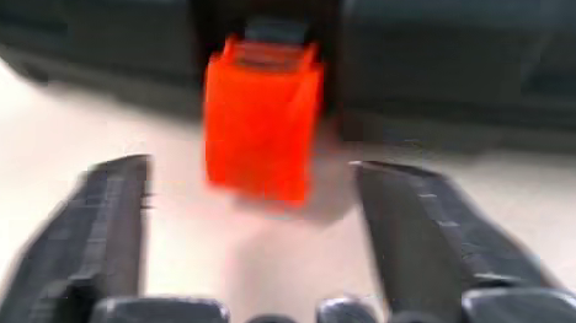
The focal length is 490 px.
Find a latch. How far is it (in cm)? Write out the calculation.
Pixel: (262, 118)
Edges: (250, 198), (271, 21)
Apparent span = √((271 - 250)² + (198 - 21)²) = 178 px
Real span ≈ 4.4 cm
Depth = focal length · real span / apparent span = 490 · 4.4 / 178 = 12.1 cm
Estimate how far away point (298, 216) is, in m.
0.136
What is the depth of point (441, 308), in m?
0.071
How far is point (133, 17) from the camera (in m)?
0.121
